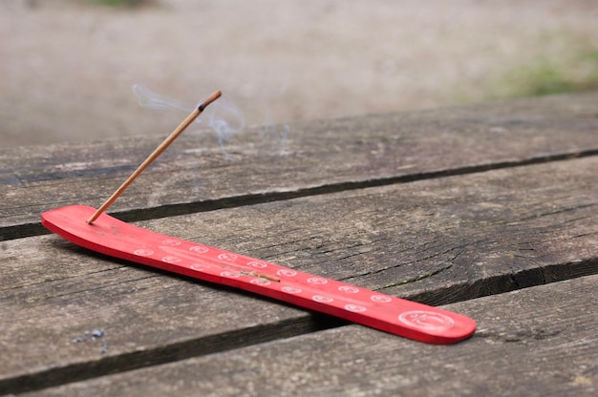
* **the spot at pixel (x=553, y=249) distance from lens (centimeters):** 69.2
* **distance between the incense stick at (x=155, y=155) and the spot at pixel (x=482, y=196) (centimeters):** 24.0
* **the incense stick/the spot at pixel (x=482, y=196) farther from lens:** spot at pixel (x=482, y=196)
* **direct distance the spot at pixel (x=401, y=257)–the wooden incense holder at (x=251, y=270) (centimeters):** 9.4
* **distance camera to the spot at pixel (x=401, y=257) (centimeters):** 66.9
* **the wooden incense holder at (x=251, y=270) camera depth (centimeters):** 62.2
